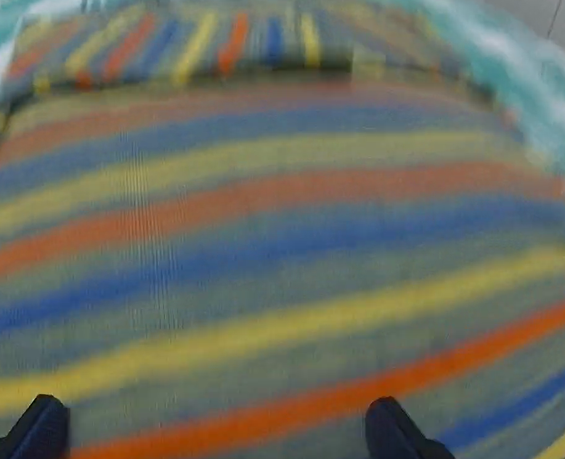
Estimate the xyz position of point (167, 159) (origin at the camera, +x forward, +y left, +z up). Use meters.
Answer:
(0.162, 0.050, 0.033)

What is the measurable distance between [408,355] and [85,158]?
160 millimetres

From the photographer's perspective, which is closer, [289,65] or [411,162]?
[411,162]

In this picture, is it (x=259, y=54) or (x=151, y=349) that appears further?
(x=259, y=54)

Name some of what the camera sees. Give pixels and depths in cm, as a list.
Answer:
- striped garment [249,268]: 13.1 cm

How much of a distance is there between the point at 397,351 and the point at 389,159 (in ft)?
0.330

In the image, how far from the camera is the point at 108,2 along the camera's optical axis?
0.323 metres

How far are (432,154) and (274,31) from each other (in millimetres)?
161

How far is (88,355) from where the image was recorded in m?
0.102

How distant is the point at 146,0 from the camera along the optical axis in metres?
0.319

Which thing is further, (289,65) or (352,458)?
(289,65)

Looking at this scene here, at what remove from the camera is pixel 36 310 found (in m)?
0.108

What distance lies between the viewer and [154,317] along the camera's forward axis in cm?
11.4

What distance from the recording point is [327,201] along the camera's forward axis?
6.18 inches

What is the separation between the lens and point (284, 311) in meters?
0.123

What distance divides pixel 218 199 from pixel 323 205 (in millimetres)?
43

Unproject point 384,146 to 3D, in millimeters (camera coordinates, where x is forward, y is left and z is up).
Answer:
(190, -54, 44)

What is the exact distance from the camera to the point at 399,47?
28.6cm
